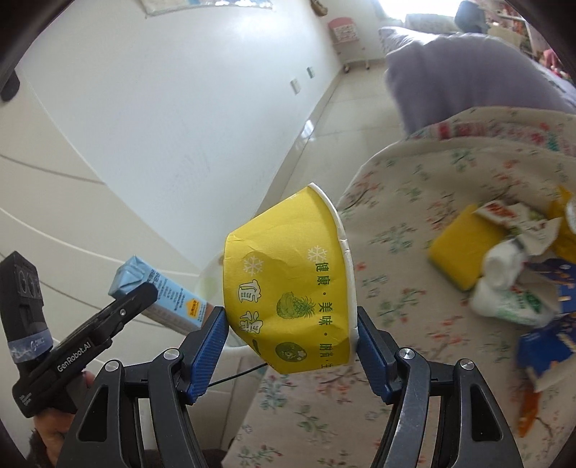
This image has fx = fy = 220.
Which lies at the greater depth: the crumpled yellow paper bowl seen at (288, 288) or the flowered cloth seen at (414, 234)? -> The flowered cloth.
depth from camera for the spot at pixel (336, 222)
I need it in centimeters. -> 11.0 centimeters.
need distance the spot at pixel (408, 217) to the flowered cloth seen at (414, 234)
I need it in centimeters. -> 2.4 centimeters.
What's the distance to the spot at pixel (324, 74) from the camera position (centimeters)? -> 141.2 centimeters.
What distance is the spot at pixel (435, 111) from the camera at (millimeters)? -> 174 millimeters.
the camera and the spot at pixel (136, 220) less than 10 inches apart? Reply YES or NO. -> NO.
